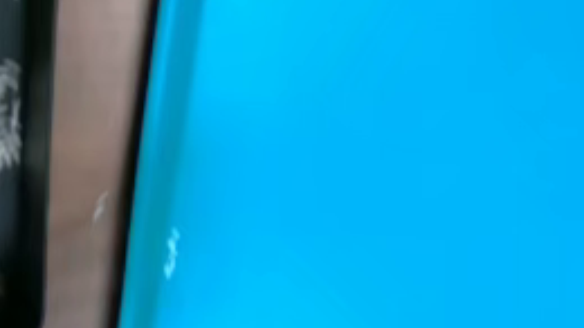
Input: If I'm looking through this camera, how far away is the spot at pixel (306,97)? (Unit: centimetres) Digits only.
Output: 26.6
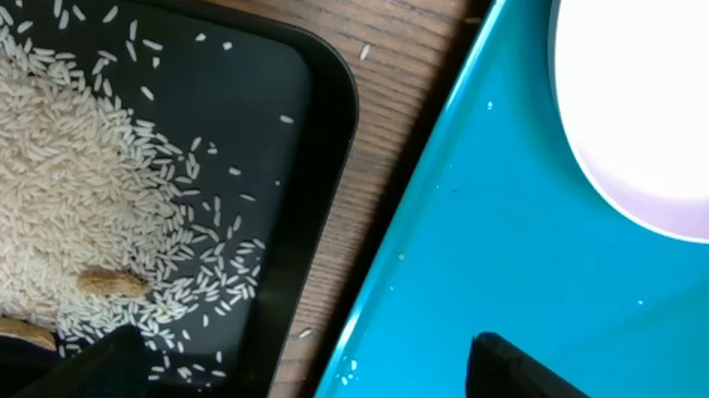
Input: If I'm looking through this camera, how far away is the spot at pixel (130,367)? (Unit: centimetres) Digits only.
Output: 8.5
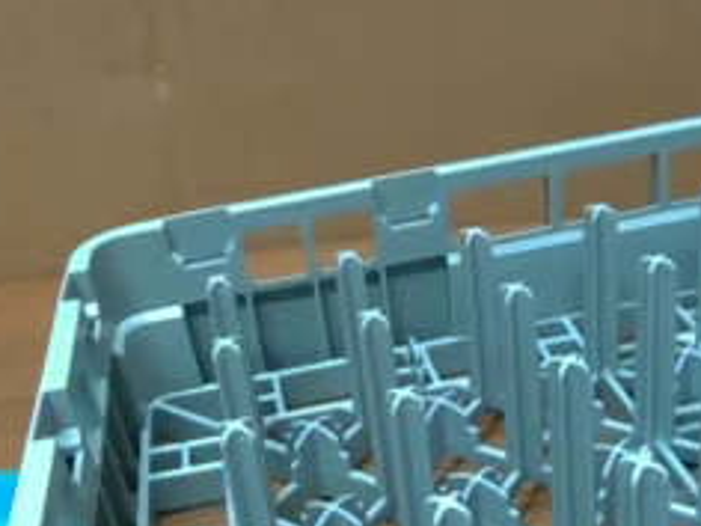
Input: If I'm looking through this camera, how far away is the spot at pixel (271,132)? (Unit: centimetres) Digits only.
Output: 59.9
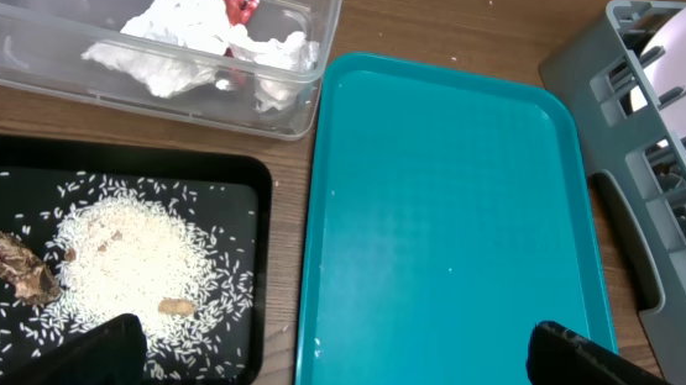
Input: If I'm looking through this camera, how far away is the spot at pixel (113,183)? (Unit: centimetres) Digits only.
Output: 34.2
